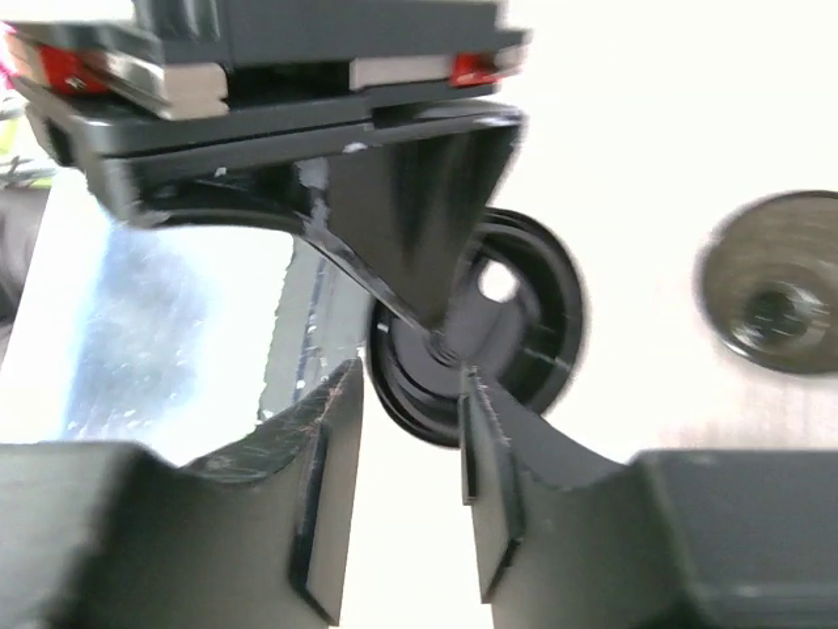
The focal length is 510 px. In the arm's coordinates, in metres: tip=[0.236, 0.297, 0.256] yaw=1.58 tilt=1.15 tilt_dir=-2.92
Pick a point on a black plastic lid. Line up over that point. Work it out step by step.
Black plastic lid: pixel (521, 334)
Spot straight below the gripper: (457, 386)
Offset right in the picture: about 0.020 m
Offset up in the picture: about 0.021 m
Picture right, in the arm's axes = (cos(yaw), sin(yaw)) = (cos(1.58), sin(1.58)) = (-0.009, 1.000)
Picture up, in the arm's axes = (-sin(yaw), cos(yaw)) = (-1.000, -0.009)
Move = offset right * picture right + offset up * picture up = 0.020 * (-0.009, 1.000) + 0.021 * (-1.000, -0.009) = (-0.021, 0.020) m
Target = tip + move = (0.236, 0.297) + (-0.021, 0.020) = (0.215, 0.317) m
Length of the move = sqrt((-0.021)^2 + 0.020^2) = 0.029 m
Already lined up (within 0.02 m)? 0.029 >= 0.02, so no
